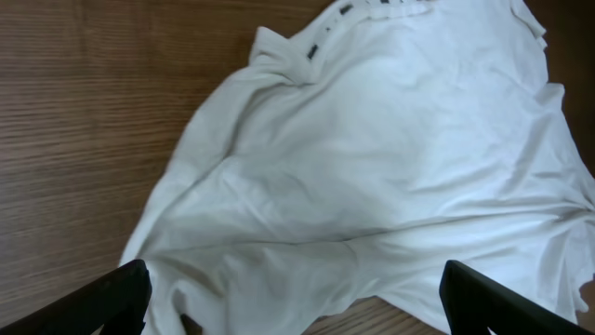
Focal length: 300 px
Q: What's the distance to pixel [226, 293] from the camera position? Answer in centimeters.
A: 18.7 centimeters
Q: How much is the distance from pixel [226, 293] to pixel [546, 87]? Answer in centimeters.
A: 52.0 centimeters
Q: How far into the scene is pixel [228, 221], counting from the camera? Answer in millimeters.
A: 214 millimeters
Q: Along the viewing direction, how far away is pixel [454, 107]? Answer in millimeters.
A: 340 millimeters
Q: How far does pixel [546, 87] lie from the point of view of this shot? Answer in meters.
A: 0.440 meters
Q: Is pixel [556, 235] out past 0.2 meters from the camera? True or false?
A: true
